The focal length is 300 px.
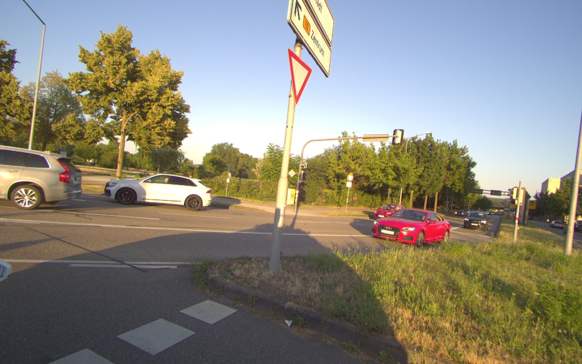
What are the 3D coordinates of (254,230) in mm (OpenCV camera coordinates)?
(-1363, 1394, 10662)

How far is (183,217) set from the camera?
39.6 feet

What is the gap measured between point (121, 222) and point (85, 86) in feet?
46.5

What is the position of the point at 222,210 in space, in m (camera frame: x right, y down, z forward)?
(-4.04, 1.16, 17.37)

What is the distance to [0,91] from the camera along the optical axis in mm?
19124

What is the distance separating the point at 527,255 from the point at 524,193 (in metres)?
9.67

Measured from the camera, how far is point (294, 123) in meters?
4.89

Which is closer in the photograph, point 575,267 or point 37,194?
point 575,267

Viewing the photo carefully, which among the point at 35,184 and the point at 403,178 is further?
the point at 403,178

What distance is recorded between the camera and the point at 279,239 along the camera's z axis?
928 cm

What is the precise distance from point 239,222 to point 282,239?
3.68 meters

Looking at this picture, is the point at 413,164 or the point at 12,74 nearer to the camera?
the point at 12,74

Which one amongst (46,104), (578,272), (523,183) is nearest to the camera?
(578,272)

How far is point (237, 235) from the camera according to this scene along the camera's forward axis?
363 inches

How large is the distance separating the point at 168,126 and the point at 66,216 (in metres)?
11.6

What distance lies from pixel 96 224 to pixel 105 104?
45.8 ft

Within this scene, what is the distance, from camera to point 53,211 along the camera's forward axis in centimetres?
935

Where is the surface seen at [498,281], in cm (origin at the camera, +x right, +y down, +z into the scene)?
(403, 173, 584)

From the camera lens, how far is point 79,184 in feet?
30.8

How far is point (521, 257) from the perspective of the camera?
380 inches

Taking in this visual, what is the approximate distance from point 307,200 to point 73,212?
81.7ft

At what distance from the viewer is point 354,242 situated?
421 inches

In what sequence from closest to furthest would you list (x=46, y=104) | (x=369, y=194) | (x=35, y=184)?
(x=35, y=184) < (x=46, y=104) < (x=369, y=194)
